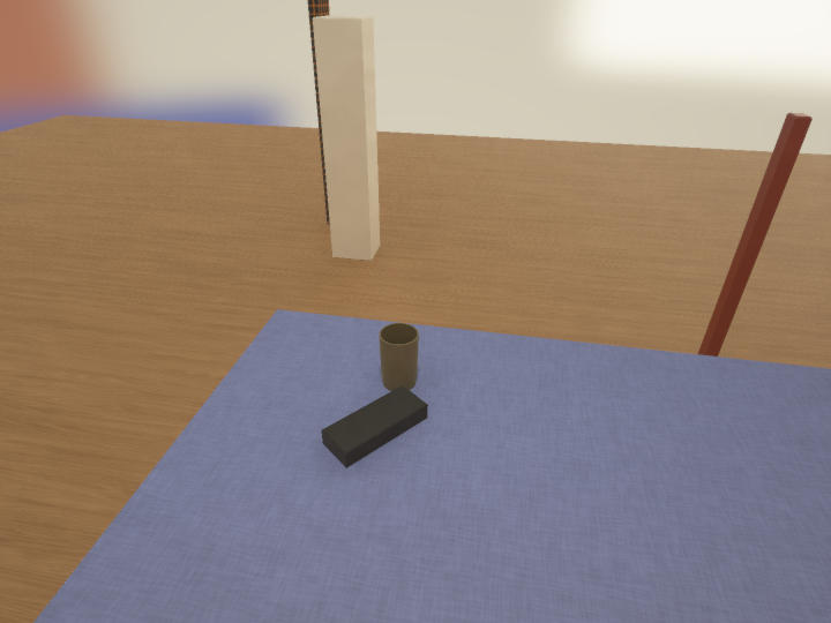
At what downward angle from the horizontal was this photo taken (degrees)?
32
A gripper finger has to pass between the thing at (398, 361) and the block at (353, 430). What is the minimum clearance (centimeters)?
1.1
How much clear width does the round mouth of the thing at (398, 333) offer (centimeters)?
4.5
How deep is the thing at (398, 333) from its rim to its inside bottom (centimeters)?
7.0
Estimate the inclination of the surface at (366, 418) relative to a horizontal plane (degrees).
0
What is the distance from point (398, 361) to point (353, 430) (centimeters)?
10.5
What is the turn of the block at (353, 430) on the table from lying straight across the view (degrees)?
41
